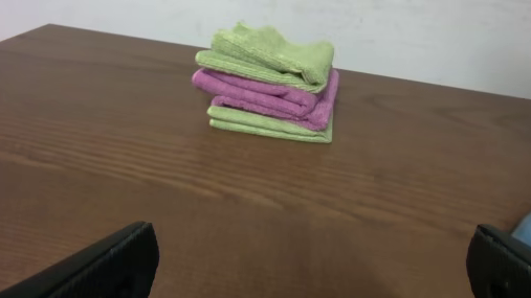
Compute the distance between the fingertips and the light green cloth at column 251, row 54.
320 mm
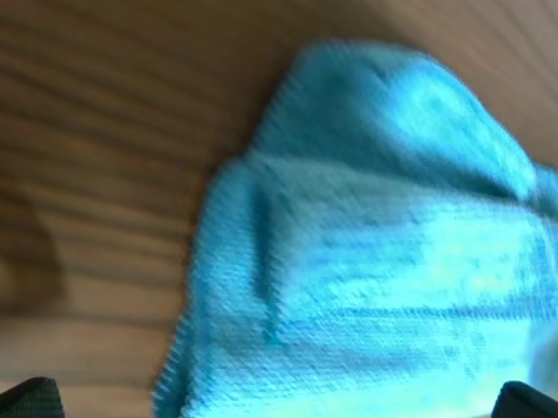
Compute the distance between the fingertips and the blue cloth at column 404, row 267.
78 mm
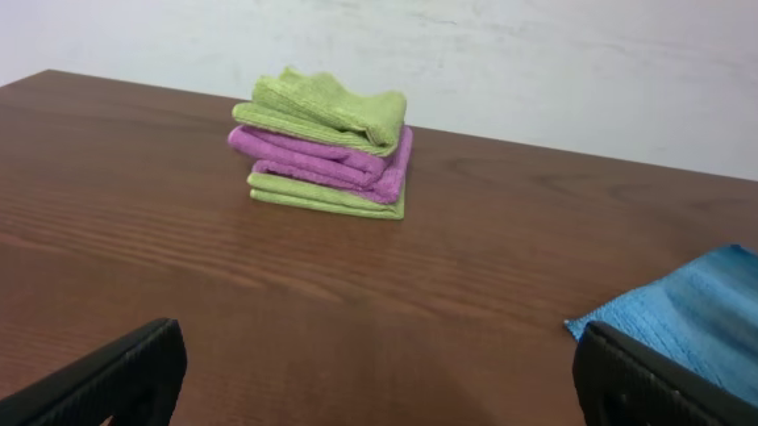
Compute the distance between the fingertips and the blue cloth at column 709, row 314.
393 mm
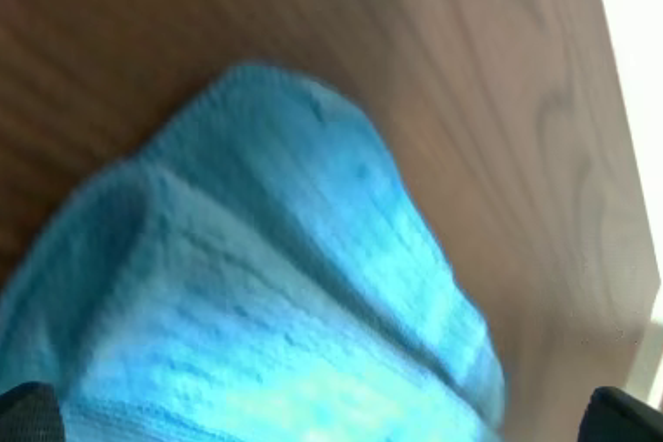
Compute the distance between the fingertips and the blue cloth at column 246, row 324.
58 mm
